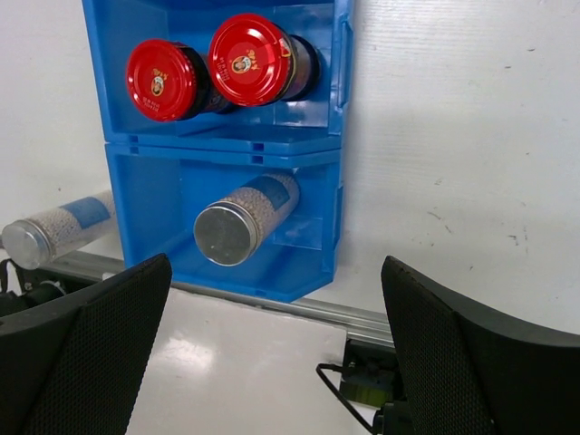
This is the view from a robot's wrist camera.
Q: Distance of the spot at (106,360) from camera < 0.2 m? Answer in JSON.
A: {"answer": true}
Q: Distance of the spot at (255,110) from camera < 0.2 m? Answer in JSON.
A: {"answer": false}
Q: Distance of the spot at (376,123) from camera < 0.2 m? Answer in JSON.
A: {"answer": false}
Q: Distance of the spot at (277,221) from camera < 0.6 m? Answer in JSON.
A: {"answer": true}
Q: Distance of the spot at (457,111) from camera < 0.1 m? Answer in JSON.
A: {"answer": false}
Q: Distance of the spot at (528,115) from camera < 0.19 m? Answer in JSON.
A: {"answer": false}
